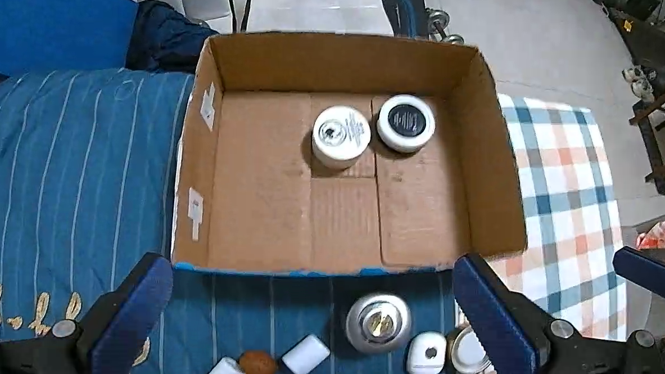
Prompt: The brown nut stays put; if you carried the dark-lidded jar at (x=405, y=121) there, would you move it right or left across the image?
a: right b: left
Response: b

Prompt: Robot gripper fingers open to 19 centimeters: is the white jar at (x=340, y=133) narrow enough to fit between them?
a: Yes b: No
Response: a

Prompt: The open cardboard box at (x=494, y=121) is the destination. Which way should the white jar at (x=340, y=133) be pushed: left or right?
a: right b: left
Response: a

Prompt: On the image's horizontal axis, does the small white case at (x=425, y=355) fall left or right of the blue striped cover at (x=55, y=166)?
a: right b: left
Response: a

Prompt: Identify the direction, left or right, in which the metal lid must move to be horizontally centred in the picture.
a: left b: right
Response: a

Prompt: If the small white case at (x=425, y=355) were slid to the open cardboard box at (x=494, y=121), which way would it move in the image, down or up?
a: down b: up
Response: b

